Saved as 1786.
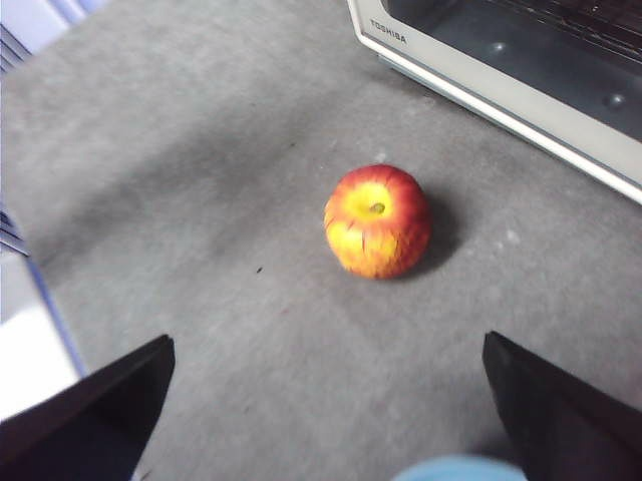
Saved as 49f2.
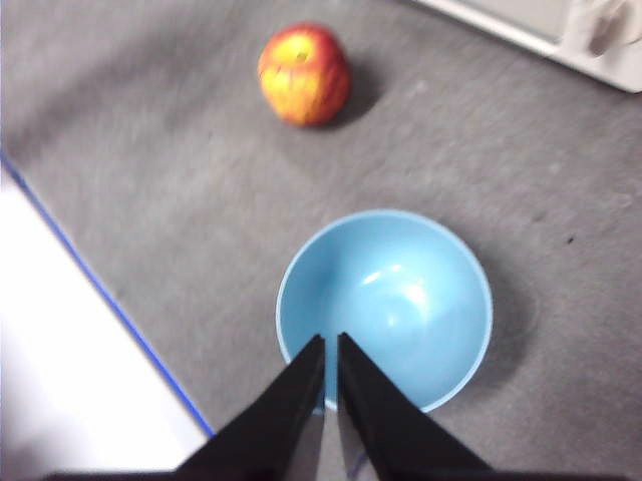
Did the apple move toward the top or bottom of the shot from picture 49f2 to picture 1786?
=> bottom
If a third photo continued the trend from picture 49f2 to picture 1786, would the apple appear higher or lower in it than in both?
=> lower
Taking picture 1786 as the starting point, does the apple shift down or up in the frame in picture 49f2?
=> up
